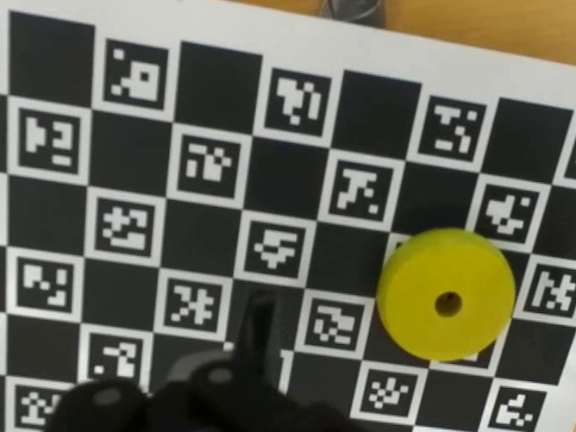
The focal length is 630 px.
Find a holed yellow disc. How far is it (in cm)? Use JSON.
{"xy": [446, 291], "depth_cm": 16.7}
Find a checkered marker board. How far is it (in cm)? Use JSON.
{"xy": [90, 153], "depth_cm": 16.1}
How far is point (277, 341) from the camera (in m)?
0.141
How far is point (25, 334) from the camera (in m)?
0.177
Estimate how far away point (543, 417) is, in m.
0.193
